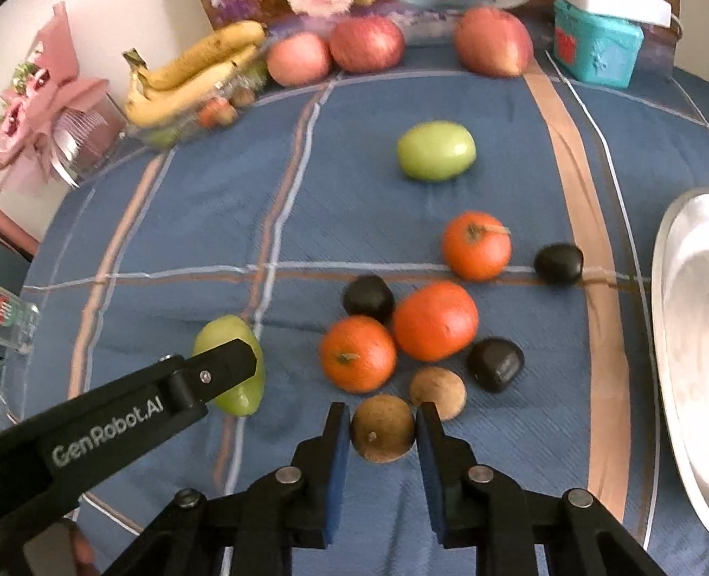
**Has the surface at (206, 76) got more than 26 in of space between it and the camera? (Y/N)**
N

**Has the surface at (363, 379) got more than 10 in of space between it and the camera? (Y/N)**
N

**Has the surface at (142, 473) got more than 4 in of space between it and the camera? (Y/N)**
Y

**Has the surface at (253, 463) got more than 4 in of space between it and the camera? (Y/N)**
Y

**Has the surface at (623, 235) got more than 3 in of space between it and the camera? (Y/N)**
Y

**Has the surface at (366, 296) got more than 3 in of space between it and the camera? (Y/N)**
Y

